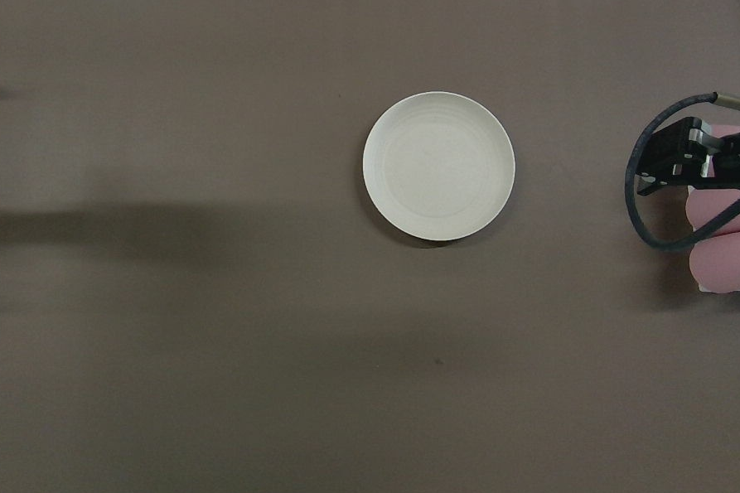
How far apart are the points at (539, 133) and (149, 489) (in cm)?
78.3
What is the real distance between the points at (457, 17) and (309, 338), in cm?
54.8
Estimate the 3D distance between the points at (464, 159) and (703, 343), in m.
0.445
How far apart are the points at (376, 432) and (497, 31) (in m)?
0.639
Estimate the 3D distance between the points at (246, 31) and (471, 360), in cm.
61.0
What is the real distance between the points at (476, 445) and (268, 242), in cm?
42.3
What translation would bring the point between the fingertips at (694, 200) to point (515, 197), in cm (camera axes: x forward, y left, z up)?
38.1, 2.8, 1.7
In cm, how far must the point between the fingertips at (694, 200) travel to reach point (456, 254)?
39.4
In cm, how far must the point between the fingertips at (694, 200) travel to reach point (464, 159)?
40.2
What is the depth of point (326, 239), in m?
0.855
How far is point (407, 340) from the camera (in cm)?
83.9
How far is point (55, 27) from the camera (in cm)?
88.6
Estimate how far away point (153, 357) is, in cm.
84.1
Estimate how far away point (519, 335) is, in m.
0.841
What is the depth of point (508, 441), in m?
0.819
